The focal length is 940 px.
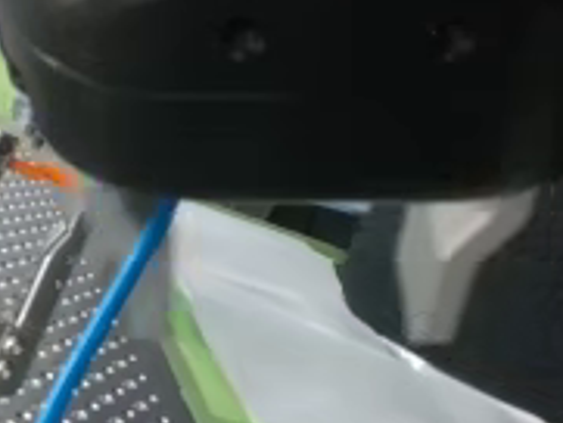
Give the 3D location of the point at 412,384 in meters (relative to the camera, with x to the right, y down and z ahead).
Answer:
(0.106, 0.140, 0.768)

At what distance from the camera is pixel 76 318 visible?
535 millimetres

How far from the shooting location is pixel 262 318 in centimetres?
71.3

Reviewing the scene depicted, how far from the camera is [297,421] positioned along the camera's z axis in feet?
1.84

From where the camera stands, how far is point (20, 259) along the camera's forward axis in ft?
1.88

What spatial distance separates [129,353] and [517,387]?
444 mm

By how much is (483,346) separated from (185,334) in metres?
0.36

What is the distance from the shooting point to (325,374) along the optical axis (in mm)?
672

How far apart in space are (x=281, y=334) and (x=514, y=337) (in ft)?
0.83

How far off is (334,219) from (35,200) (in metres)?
0.46

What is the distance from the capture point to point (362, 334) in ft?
2.75

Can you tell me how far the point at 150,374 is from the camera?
517 millimetres

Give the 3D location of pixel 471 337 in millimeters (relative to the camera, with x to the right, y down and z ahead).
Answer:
(172, 115, 864)

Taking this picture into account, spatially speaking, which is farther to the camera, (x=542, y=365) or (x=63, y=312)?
(x=542, y=365)

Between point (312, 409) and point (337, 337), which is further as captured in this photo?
point (337, 337)

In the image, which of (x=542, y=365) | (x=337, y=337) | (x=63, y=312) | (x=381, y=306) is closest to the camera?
(x=63, y=312)

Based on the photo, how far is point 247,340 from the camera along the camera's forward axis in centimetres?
65.1

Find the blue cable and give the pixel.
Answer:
(60, 390)
